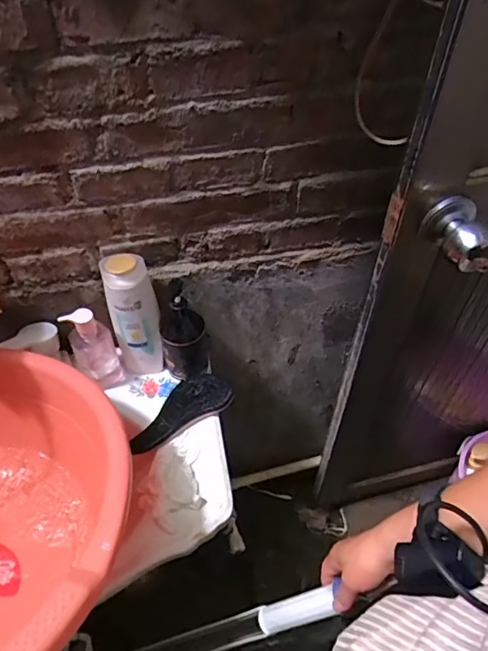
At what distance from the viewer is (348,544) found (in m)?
0.54

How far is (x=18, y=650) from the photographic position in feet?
1.28

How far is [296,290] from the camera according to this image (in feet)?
2.74

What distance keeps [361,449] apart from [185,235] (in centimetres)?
83.6

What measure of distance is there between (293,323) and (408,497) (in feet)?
2.44

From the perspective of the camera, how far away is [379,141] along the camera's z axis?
0.59m

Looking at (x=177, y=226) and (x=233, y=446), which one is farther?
(x=233, y=446)

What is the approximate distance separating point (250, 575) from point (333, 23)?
3.941 ft

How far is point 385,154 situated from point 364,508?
100.6 centimetres

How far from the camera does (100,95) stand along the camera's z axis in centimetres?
54.2

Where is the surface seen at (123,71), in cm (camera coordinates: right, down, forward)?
(-13.0, -27.4, 52.9)

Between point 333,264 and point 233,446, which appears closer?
point 333,264

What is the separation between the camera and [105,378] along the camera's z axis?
83.0cm

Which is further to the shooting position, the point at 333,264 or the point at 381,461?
the point at 381,461

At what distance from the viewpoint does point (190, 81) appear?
1.795ft

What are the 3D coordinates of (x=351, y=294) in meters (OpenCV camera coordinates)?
(0.189, -0.054, 0.865)

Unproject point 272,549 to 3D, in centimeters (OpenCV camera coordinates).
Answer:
(7.6, 59.4, 129.9)

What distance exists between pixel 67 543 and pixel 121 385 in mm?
252

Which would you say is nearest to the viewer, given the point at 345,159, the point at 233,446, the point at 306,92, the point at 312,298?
the point at 306,92

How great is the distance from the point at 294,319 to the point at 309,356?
0.13m

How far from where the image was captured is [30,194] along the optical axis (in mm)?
622

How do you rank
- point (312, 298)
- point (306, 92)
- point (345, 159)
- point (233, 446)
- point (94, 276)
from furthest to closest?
point (233, 446), point (312, 298), point (94, 276), point (345, 159), point (306, 92)

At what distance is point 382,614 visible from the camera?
16.10 inches
